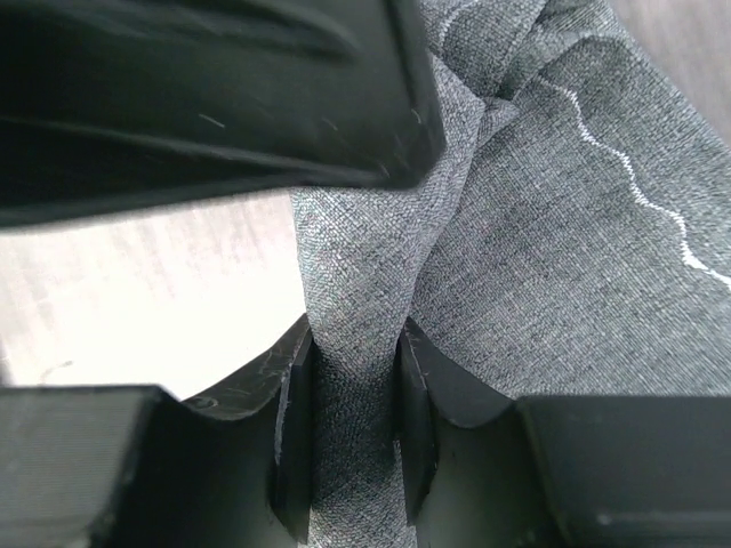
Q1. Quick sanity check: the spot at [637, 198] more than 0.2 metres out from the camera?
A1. No.

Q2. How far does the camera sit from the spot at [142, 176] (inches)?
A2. 2.3 inches.

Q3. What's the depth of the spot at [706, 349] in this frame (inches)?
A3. 5.1 inches.

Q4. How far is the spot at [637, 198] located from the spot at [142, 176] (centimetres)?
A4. 13.0 centimetres.

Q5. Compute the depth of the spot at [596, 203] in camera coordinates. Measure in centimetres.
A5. 13.2 centimetres.

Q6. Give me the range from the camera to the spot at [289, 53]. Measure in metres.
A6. 0.057 metres.

